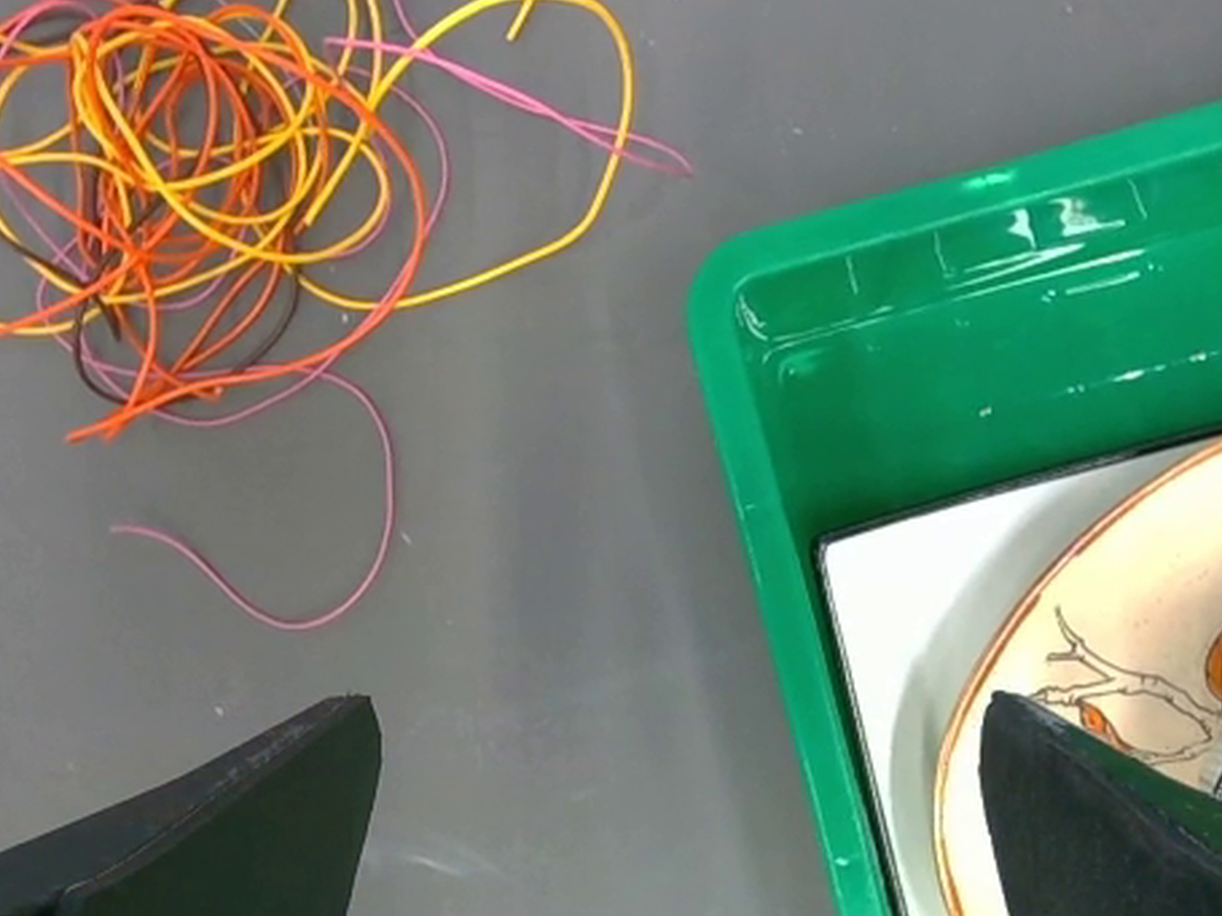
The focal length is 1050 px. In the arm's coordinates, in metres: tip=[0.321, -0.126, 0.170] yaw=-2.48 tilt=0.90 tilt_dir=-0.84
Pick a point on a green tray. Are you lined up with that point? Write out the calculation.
Green tray: pixel (1191, 275)
Going straight down, the gripper lands at: (726, 670)
Offset right in the image ≈ 0.128 m
Offset up in the image ≈ 0.107 m
Image right, in the arm's axes = (cos(yaw), sin(yaw)) = (cos(-2.48), sin(-2.48)) = (-0.789, -0.614)
Image up, in the arm's axes = (-sin(yaw), cos(yaw)) = (0.614, -0.789)
Move = offset right · image right + offset up · image up = 0.128 · (-0.789, -0.614) + 0.107 · (0.614, -0.789) = (-0.035, -0.163) m
Goal = tip + move = (0.321, -0.126) + (-0.035, -0.163) = (0.286, -0.289) m
Distance to move = √((-0.035)² + (-0.163)²) = 0.167 m
Lined up (within 0.02 m)? 0.167 ≥ 0.02, so no
